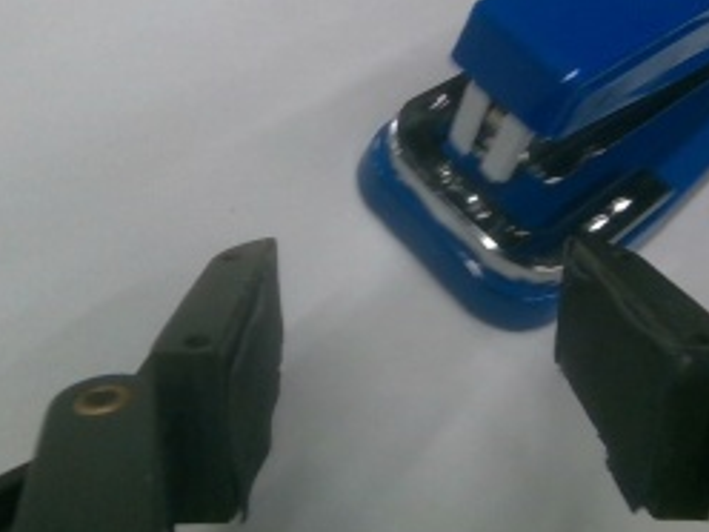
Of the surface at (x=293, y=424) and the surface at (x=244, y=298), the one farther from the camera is the surface at (x=293, y=424).
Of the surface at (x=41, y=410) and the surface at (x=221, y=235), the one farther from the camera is the surface at (x=221, y=235).
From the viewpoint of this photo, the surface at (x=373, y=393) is 12.1 centimetres away.
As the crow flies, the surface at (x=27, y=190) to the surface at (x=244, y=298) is 8.0 centimetres.
